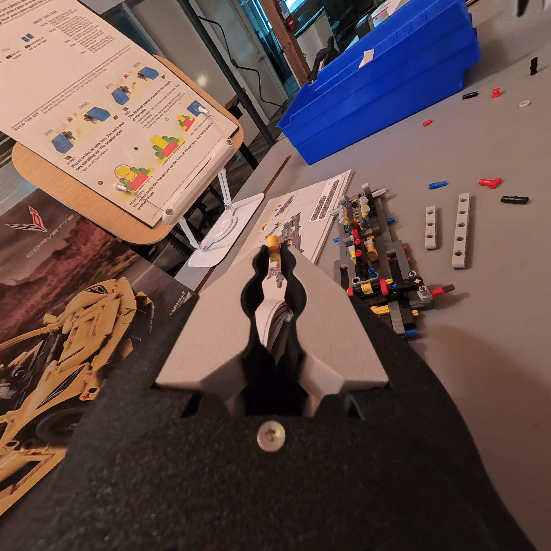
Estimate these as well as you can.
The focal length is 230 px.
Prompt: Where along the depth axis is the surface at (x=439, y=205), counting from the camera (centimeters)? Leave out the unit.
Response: 23.9

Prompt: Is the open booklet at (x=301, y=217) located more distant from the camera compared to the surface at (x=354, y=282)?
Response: yes

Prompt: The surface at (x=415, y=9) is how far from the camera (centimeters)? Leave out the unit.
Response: 40.7

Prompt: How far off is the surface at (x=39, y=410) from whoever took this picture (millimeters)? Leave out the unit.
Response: 252

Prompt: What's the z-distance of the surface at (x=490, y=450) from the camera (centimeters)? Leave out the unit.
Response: 12.4

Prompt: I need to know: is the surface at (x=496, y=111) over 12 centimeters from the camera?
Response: yes

